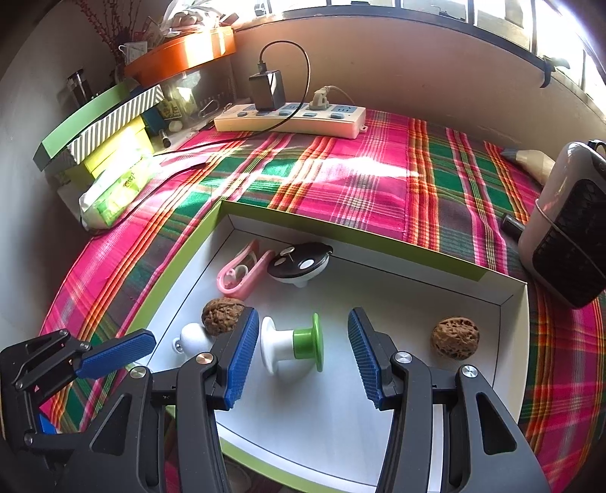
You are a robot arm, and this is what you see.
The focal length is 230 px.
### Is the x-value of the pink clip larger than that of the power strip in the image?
no

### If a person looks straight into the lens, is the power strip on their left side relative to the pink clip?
yes

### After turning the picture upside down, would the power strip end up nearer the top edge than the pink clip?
no

